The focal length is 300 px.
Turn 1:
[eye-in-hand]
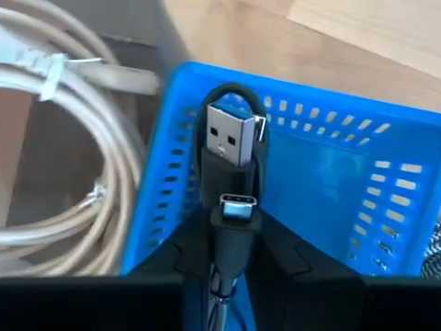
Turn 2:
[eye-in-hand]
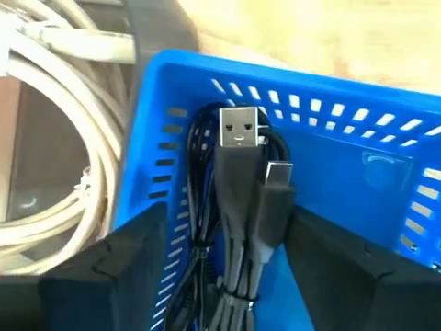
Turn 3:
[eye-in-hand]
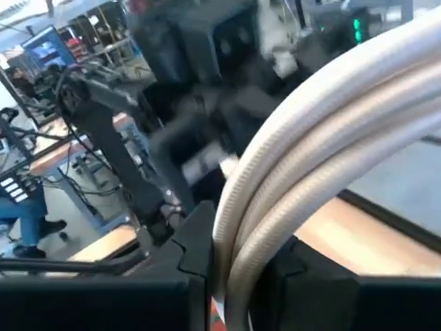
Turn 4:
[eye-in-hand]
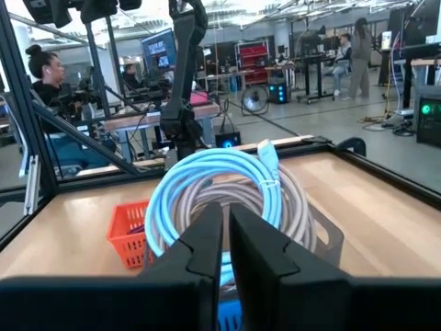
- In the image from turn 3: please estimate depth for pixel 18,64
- 304.5 cm
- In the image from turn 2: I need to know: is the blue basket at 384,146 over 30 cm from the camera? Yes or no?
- no
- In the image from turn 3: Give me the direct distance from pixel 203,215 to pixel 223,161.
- 11.6 cm
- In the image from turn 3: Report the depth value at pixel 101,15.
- 347.5 cm
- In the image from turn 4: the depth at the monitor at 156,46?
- 335.5 cm
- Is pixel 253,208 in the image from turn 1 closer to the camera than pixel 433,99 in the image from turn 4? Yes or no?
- yes
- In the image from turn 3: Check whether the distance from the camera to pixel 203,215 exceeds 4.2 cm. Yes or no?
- yes
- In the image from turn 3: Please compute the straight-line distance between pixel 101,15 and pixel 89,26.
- 19.8 cm
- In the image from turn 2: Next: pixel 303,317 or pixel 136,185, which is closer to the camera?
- pixel 136,185
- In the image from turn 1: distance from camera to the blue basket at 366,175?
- 16.7 cm
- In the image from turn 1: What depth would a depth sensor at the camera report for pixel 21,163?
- 22.0 cm
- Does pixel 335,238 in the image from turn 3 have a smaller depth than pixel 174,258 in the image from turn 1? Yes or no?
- no
